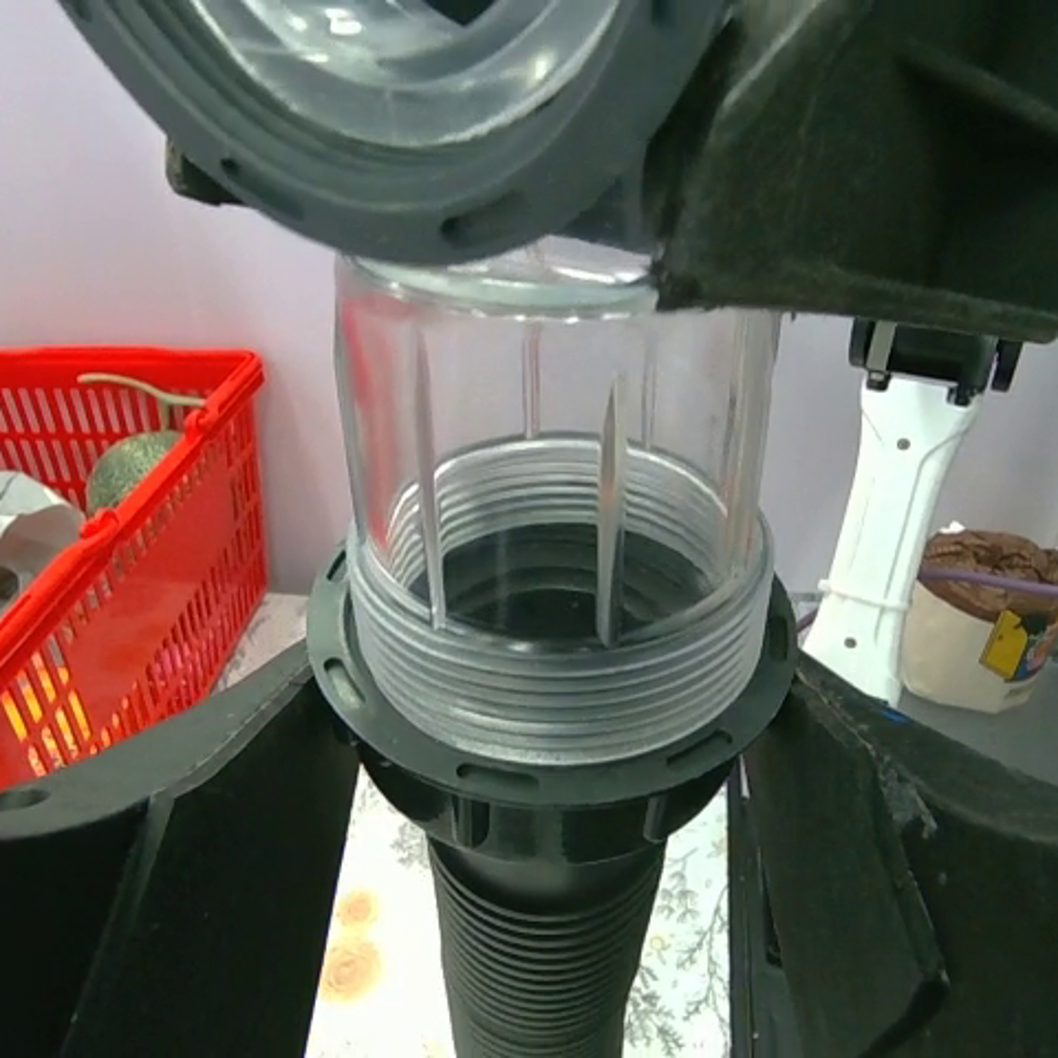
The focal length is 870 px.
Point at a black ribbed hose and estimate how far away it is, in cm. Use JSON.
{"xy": [543, 942], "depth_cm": 13.3}
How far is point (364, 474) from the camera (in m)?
0.099
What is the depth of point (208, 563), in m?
0.705
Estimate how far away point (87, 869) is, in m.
0.061
